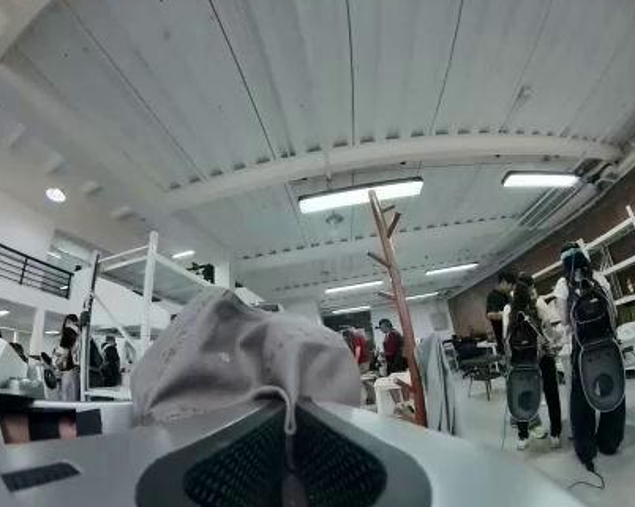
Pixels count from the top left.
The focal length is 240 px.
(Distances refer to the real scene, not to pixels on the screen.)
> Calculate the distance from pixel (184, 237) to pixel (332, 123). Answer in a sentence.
The distance is about 2.22 m.
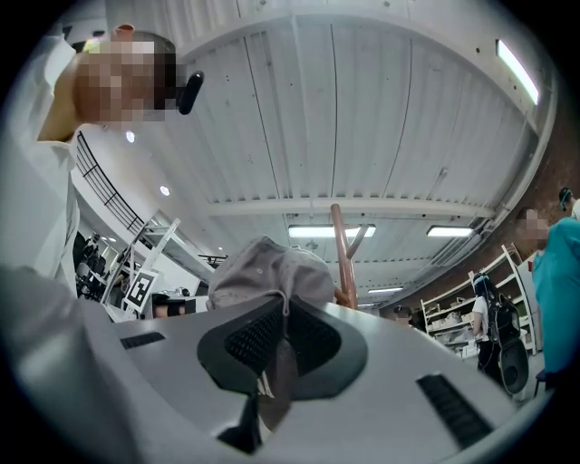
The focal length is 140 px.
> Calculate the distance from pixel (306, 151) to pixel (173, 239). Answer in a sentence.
The distance is about 1.63 m.
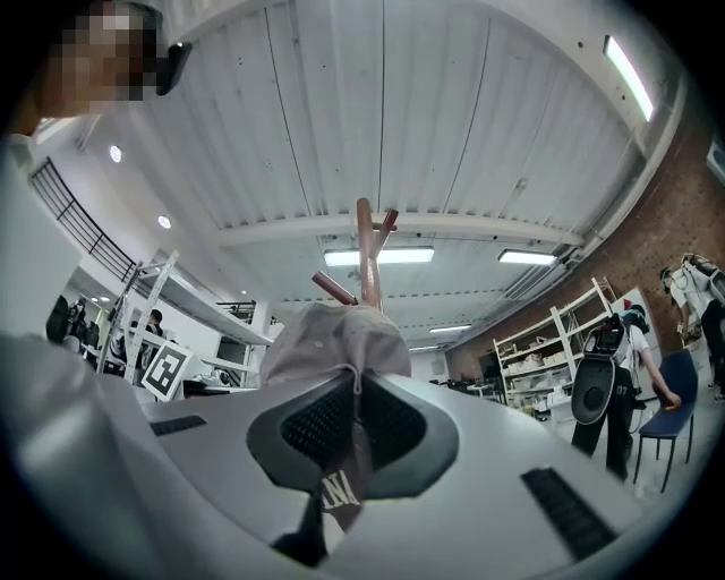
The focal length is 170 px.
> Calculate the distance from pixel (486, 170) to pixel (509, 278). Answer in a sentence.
The distance is about 2.63 m.
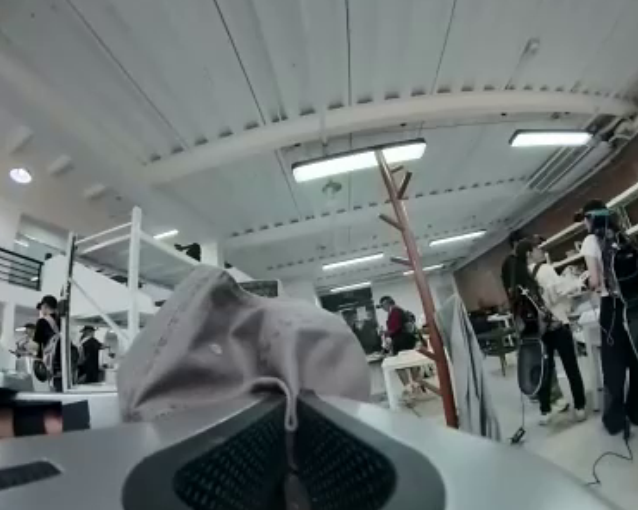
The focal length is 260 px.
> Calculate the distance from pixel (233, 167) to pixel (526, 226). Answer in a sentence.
The distance is about 5.70 m.
